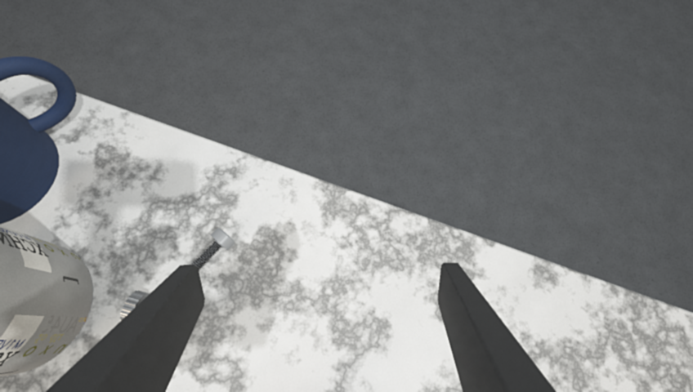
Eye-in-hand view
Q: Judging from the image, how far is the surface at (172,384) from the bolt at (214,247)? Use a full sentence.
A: The distance from the surface at (172,384) to the bolt at (214,247) is 3.2 in.
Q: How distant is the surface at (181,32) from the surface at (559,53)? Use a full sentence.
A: Between the surface at (559,53) and the surface at (181,32), the distance is 51.7 in.
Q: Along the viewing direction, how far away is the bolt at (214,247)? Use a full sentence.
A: Judging by eye, the bolt at (214,247) is 9.1 in from the camera.
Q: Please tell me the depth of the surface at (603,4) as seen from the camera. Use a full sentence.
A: The distance between the camera and the surface at (603,4) comes out to 56.4 in.
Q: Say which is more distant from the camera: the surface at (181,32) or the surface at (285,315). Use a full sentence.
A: Out of the surface at (181,32) and the surface at (285,315), the one further from the camera is the surface at (181,32).
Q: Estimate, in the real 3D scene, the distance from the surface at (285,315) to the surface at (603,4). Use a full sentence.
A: The distance from the surface at (285,315) to the surface at (603,4) is 70.8 in.
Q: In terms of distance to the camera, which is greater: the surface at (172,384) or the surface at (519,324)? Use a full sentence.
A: Of the surface at (172,384) and the surface at (519,324), the one with the larger depth is the surface at (519,324).
